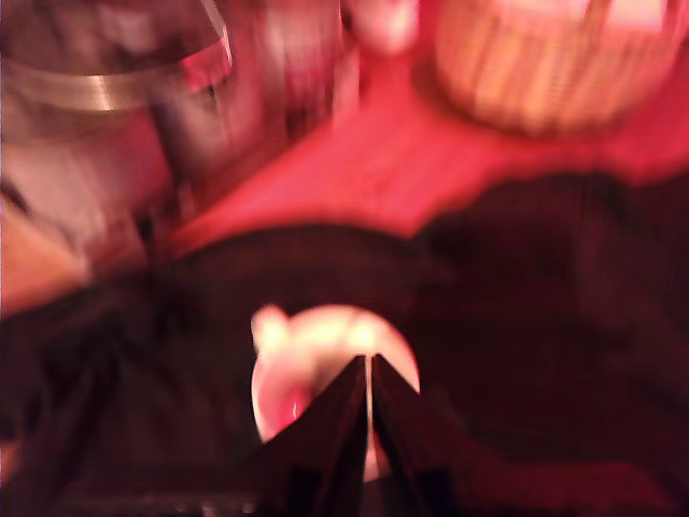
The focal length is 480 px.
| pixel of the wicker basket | (544,59) |
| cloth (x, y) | (538,324) |
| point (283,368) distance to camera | 25.3 cm |
